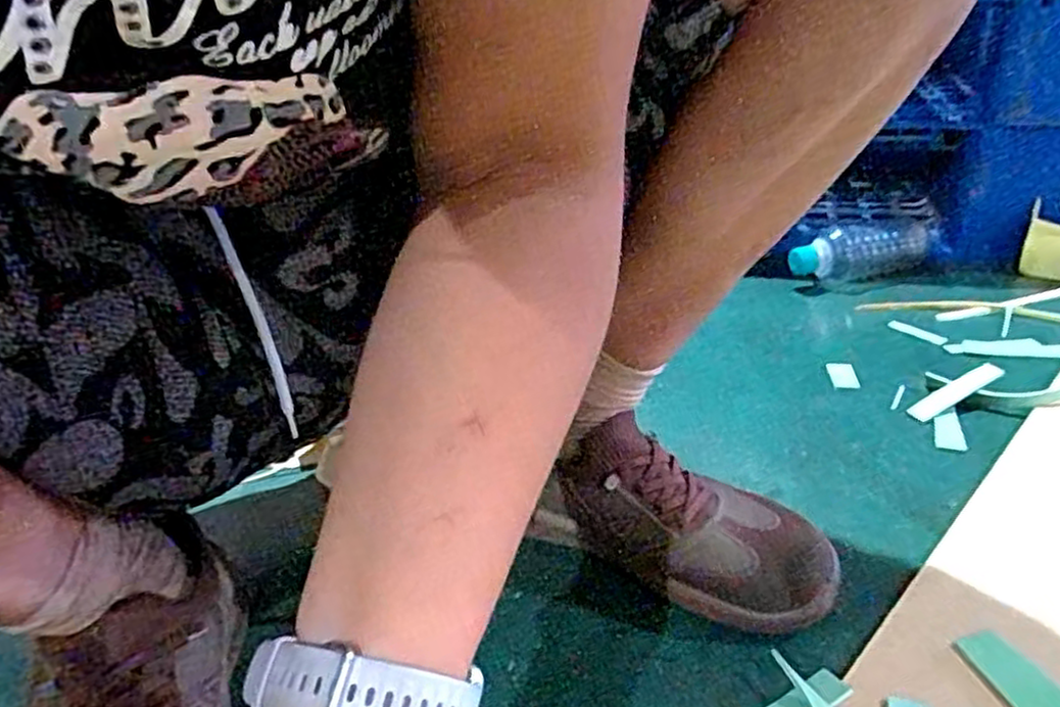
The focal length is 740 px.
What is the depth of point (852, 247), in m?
0.85
